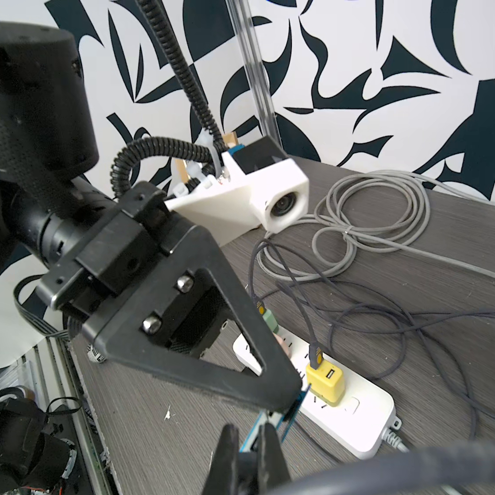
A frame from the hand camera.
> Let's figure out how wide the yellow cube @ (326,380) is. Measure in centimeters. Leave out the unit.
4.9
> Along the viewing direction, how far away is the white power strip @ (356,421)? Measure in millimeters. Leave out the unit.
329
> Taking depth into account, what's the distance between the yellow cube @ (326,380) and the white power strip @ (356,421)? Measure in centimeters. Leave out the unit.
5.4
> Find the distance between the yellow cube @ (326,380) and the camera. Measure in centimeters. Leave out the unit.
32.7
